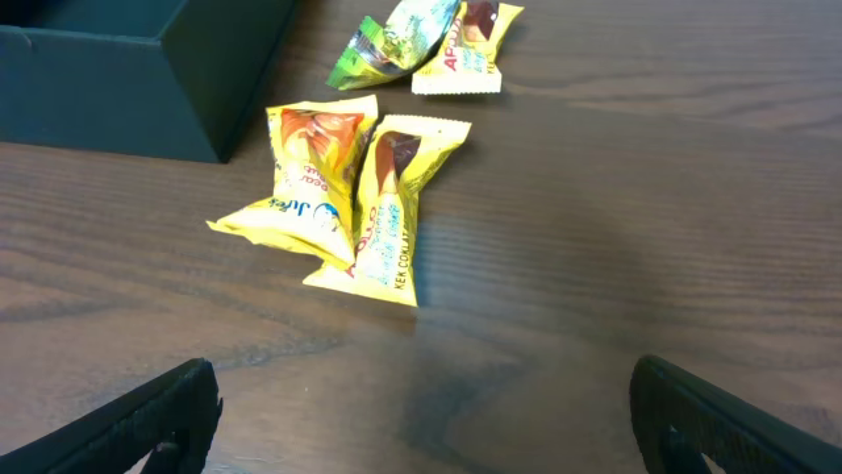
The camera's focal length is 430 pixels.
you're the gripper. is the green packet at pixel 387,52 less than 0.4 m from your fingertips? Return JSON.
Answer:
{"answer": true}
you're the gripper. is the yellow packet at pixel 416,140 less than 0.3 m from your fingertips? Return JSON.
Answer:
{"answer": true}
